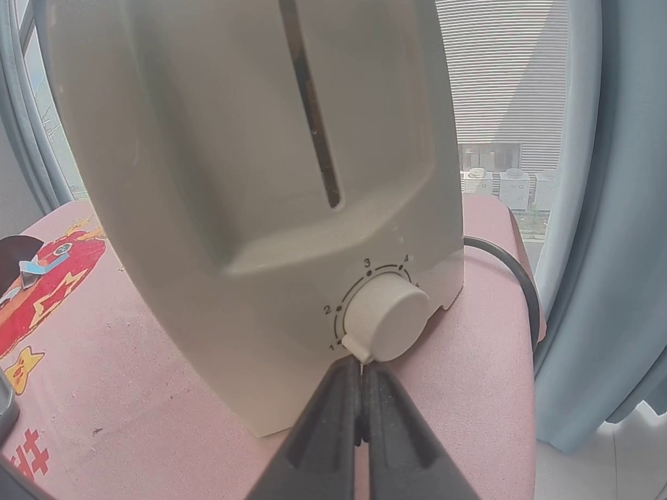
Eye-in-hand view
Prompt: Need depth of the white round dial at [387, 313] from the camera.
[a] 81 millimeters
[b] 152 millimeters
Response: a

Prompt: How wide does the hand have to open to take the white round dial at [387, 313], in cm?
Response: 2.9 centimeters.

